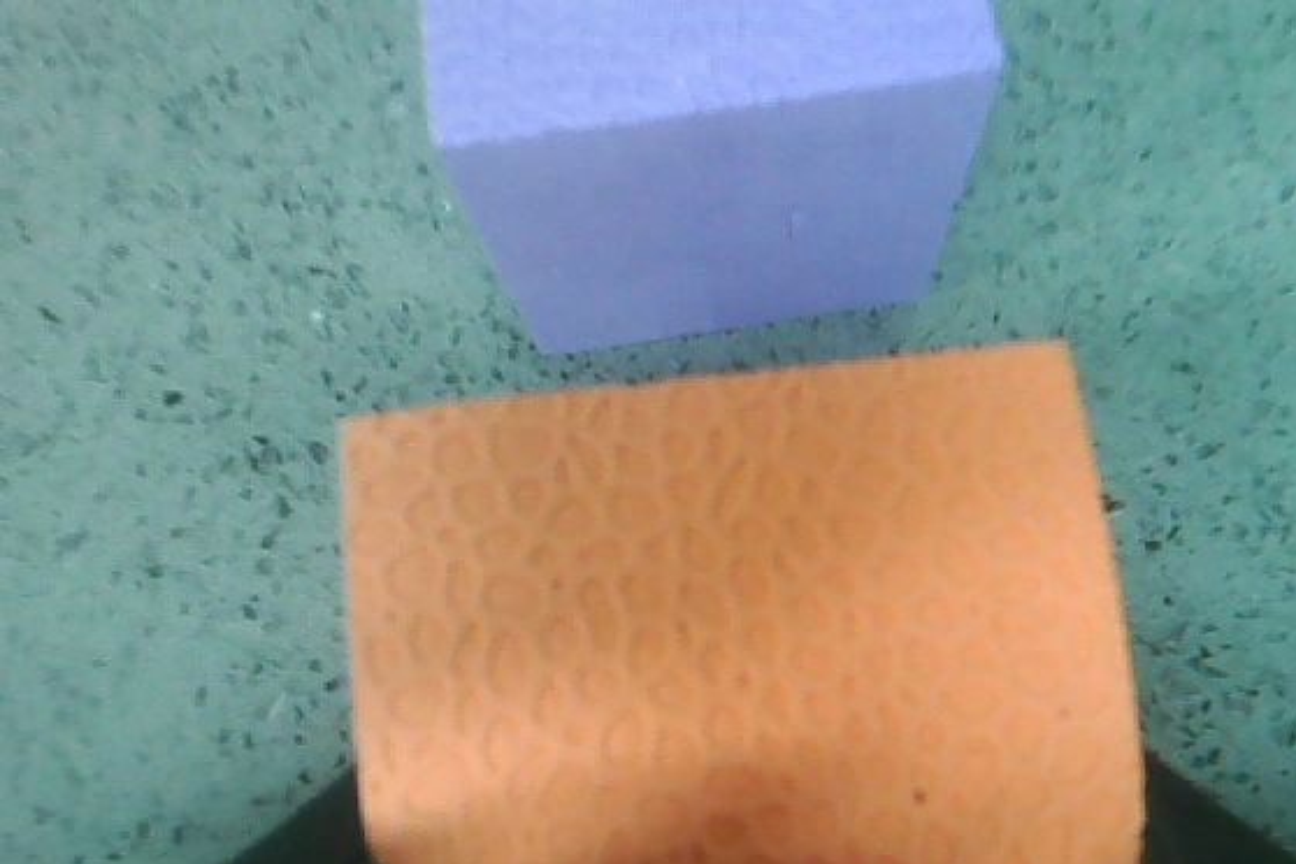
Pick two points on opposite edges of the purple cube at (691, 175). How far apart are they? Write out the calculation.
Physical size ≈ 5.9 cm
Opposite edges: (451, 175), (965, 175)
Size in the image = 965 − 451 = 514 px
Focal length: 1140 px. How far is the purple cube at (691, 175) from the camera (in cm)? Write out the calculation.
Distance = focal length × physical size ÷ size in the image = 1140 × 5.9 ÷ 514 = 13.1 cm
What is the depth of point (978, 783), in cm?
8.4
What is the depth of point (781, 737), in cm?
8.4
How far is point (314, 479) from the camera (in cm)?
16.6
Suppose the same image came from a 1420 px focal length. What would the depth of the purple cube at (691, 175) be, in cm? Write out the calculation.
Distance = focal length × physical size ÷ size in the image = 1420 × 5.9 ÷ 514 = 16.3 cm
